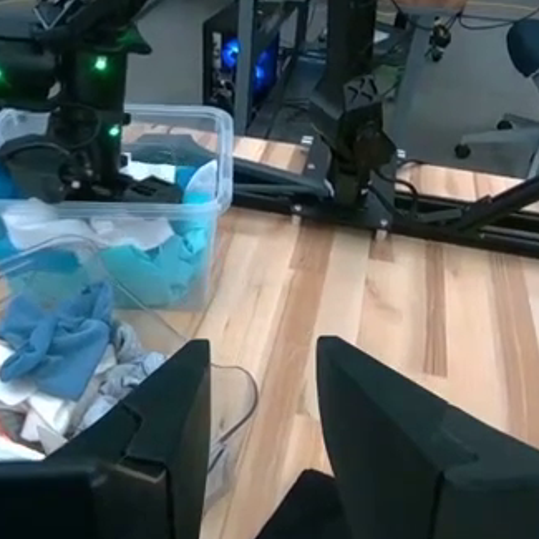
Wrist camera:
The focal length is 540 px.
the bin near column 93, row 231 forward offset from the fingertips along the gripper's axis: 39.4 cm
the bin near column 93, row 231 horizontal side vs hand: left
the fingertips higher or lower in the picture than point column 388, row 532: higher
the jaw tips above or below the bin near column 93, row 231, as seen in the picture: below
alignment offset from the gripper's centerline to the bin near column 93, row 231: left: 13.2 cm, down: 8.4 cm
